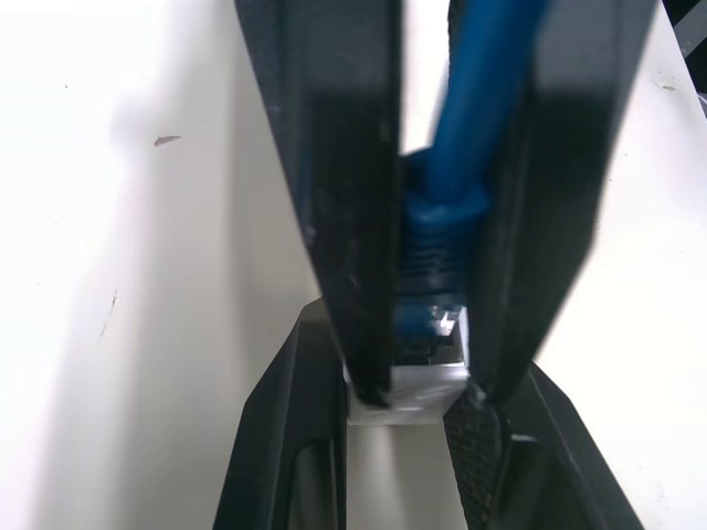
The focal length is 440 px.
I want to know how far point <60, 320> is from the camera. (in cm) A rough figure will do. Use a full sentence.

Measured from the camera, point <60, 320> is 10 cm away.

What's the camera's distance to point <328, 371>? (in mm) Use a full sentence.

In camera coordinates, point <328, 371> has a depth of 66 mm.

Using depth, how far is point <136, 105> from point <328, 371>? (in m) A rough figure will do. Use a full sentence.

Measured point to point, point <136, 105> and point <328, 371> are 0.11 m apart.

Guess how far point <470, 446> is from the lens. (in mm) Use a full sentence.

Point <470, 446> sits 69 mm from the camera.

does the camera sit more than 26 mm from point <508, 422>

yes

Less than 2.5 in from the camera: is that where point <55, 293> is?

no

